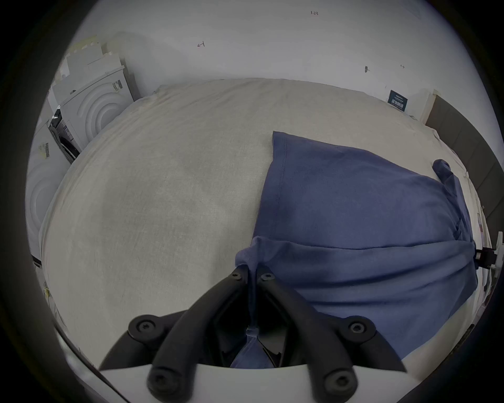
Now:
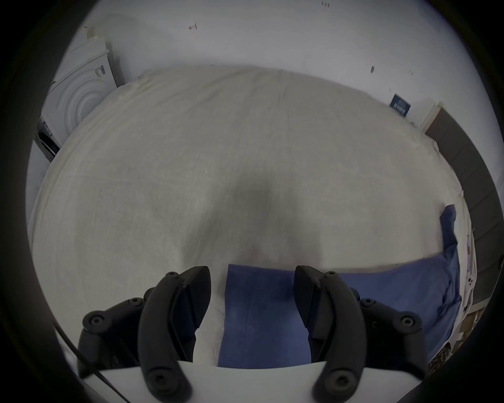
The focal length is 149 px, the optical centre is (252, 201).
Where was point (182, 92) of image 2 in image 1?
[201, 99]
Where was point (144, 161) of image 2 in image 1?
[176, 143]
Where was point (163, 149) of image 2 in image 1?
[191, 135]
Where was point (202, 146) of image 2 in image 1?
[224, 130]
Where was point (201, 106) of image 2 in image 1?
[219, 107]
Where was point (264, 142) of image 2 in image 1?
[272, 126]
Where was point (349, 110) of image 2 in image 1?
[344, 104]
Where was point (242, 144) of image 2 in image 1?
[255, 127]
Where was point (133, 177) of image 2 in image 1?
[167, 153]
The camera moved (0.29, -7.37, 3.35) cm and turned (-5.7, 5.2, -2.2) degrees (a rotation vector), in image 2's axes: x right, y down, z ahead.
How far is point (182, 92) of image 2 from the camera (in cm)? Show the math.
Match in image 1: (201, 99)
Lens distortion: too large to triangulate
Estimated depth ≈ 28.9 cm
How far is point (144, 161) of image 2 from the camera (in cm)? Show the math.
Match in image 1: (176, 143)
Lens distortion: too large to triangulate
Estimated depth ≈ 17.1 cm
